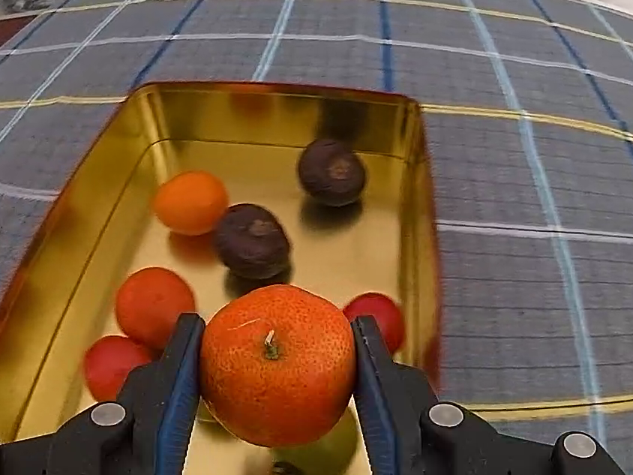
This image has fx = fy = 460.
Q1. Starting at the gold tin at 196,106 in the picture, would you move down or up to reach the orange mandarin at 277,365?
1. up 2. down
A1. 2. down

Q2. Is a finger opening of 2 cm wide enough for the orange mandarin at 277,365?
1. No 2. Yes
A2. 1. No

Q3. Pick farther or closer: relative to the camera, which way must the gold tin at 196,106 move to reach the orange mandarin at 277,365?
1. closer 2. farther
A3. 1. closer

Q4. To get the gold tin at 196,106 to the horizontal middle of the wrist-camera image, which way does it need to be moved sideways?
1. left 2. right
A4. 2. right

